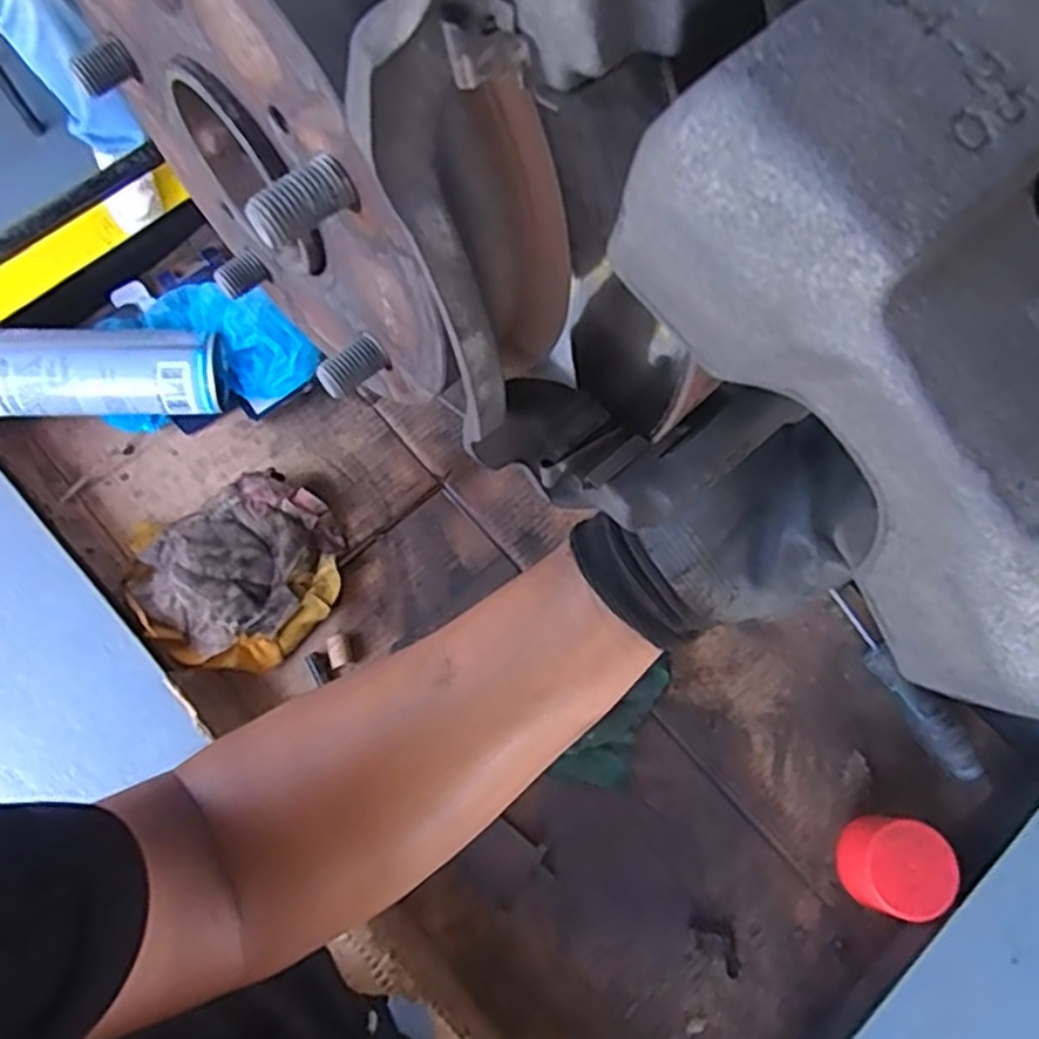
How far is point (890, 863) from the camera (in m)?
0.558
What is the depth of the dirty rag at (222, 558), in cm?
62.0
